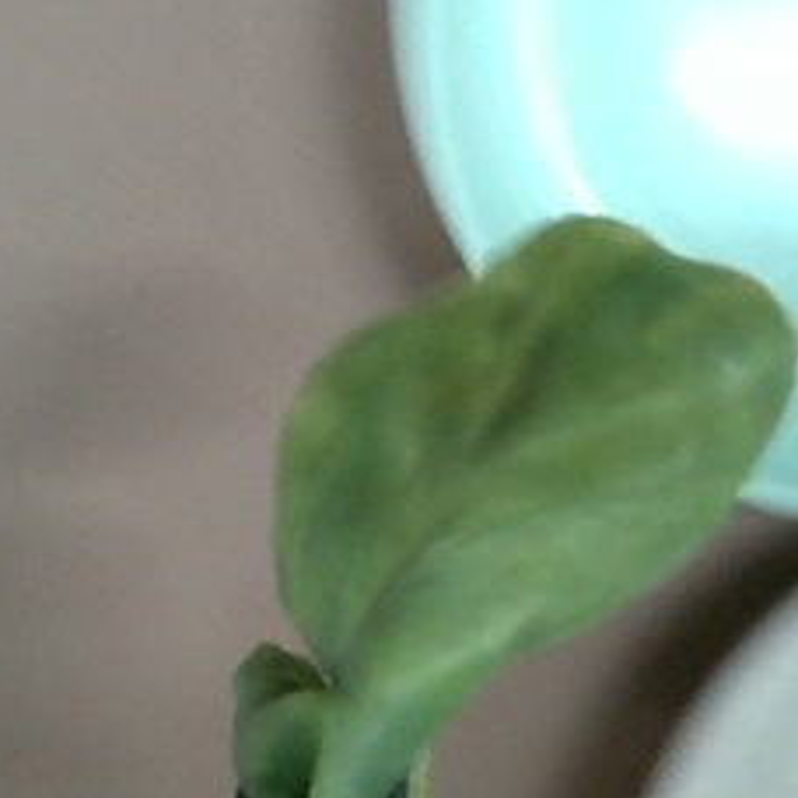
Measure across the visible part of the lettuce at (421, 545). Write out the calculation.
Real size: about 7.4 cm
Edge pixels: (235, 737), (699, 260)
Size in pixels = sqrt((699 - 235)^2 + (737 - 260)^2) = 665 px
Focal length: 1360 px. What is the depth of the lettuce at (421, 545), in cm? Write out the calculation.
Depth = focal length * real size / size in pixels = 1360 * 7.4 / 665 = 15.1 cm
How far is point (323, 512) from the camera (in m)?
0.16
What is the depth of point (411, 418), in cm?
16.1
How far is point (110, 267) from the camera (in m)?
0.27
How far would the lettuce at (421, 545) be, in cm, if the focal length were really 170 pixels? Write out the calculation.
Depth = focal length * real size / size in pixels = 170 * 7.4 / 665 = 1.9 cm
